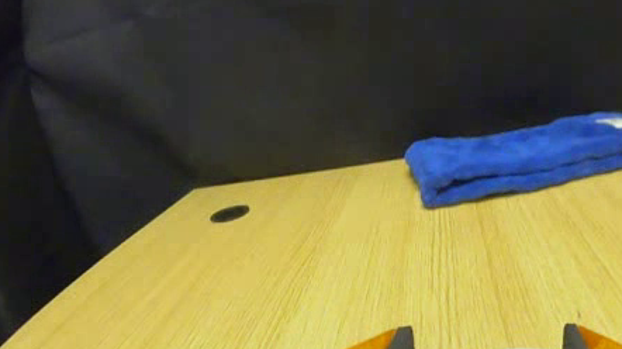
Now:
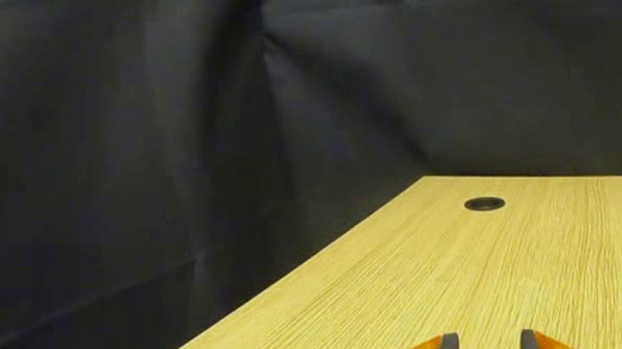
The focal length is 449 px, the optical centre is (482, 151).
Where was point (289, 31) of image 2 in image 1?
[48, 63]
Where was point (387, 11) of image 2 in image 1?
[129, 28]
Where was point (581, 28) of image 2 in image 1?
[304, 15]
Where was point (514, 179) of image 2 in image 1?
[271, 181]
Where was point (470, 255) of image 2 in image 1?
[189, 273]
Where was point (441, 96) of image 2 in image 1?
[186, 106]
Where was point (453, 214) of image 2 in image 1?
[197, 229]
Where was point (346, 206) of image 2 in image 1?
[131, 229]
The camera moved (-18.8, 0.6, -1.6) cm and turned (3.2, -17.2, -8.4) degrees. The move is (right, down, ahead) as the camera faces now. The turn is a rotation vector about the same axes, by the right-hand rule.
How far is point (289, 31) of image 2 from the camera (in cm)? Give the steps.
Same point in image 1: (48, 63)
Lens distortion: too large to triangulate
Estimated depth ≈ 67.7 cm
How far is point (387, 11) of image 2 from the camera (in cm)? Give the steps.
Same point in image 1: (129, 28)
Lens distortion: too large to triangulate
Estimated depth ≈ 69.9 cm
